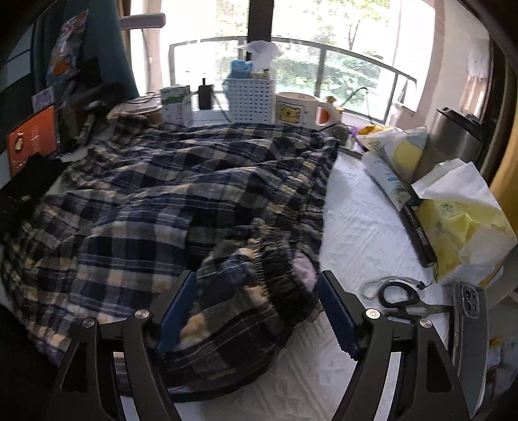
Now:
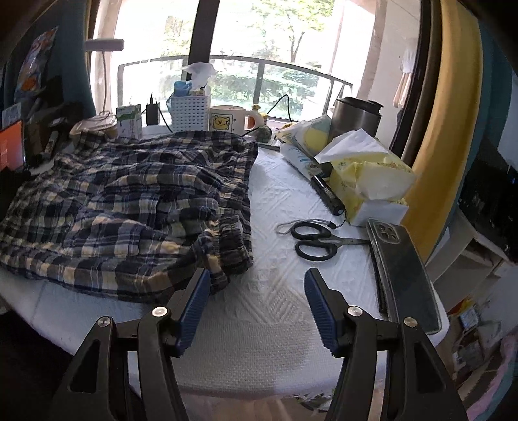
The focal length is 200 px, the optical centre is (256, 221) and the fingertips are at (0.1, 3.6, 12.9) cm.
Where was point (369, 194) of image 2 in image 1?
[471, 258]
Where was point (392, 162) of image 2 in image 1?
[503, 226]
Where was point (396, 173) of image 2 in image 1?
[502, 238]
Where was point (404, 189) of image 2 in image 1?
[501, 255]
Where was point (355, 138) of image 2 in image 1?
[464, 174]
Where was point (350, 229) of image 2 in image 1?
[436, 289]
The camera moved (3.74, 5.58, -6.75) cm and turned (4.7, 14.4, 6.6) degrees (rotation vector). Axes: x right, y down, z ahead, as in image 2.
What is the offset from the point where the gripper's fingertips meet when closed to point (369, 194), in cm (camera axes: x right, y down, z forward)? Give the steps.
In image 1: (471, 258)
Lens distortion: too large to triangulate
Depth: about 21.2 cm
Right of the camera: about 13.5 cm
Down from the camera: about -3.3 cm
Offset = (right, down, depth) - fingertips = (13.5, -3.3, 21.2) - (0.1, 3.6, 12.9) = (13.4, -6.9, 8.3) cm
Would closing now pinch that exact spot? no
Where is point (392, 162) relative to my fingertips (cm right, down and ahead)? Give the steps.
In image 1: (503, 226)
Lens distortion: large, but it has little effect on this depth
Without the rotation = (503, 226) rotated by (-4.7, -14.4, -6.6) degrees = (405, 220)
Shift in y = 220 - 162 = 58 px
Pixels from centre = 220 - 221 = -1 px
Depth = (focal length * move down - pixels from centre * move ahead) / shift = (200 * 5.58 - (-1) * (-6.75)) / 58 = (1116 - 6.75) / 58 = 1109.25 / 58 = 19.1 cm
Right of the camera: about 16.2 cm
Down from the camera: about -7.0 cm
Offset = (right, down, depth) - fingertips = (16.2, -7.0, 19.1) - (0.1, 3.6, 12.9) = (16.1, -10.6, 6.2) cm
Would closing now pinch that exact spot? no
